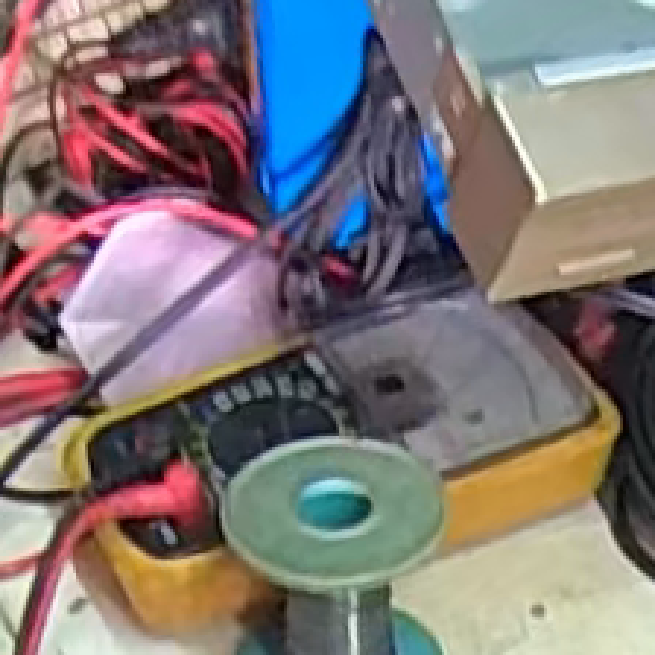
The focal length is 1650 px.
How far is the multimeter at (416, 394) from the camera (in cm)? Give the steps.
Edges: (96, 554), (587, 373)
Real size ~ 16.8 cm
Apparent size = sqrt((587 - 96)**2 + (554 - 373)**2) = 523 px
Depth = focal length * real size / apparent size = 1650 * 16.8 / 523 = 53.0 cm
